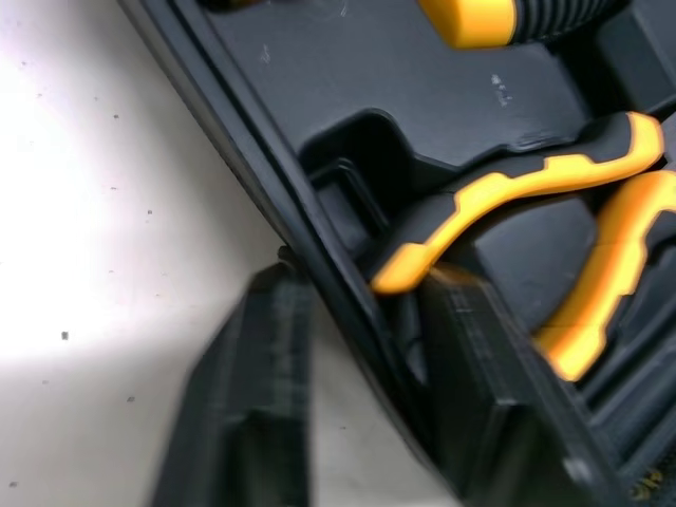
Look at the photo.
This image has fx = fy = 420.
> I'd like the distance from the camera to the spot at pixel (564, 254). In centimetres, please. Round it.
11 centimetres
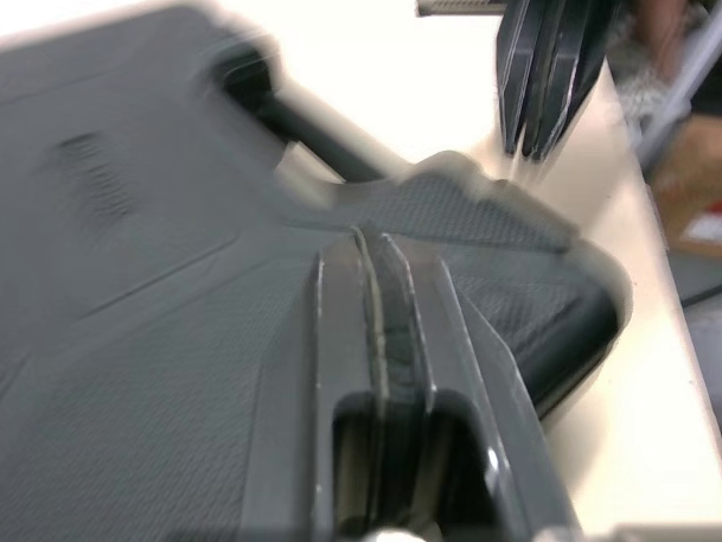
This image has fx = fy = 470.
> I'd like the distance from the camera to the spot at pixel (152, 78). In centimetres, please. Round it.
19 centimetres
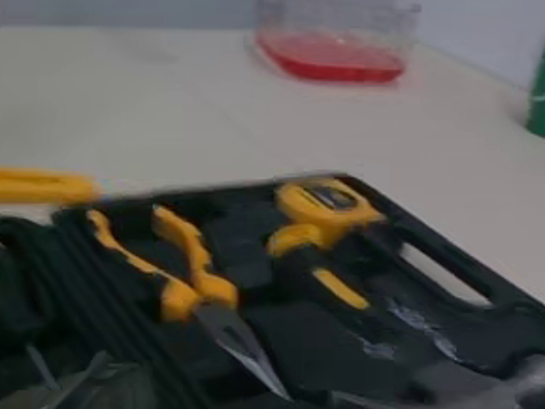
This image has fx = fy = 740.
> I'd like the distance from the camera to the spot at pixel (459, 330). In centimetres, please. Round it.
33 centimetres
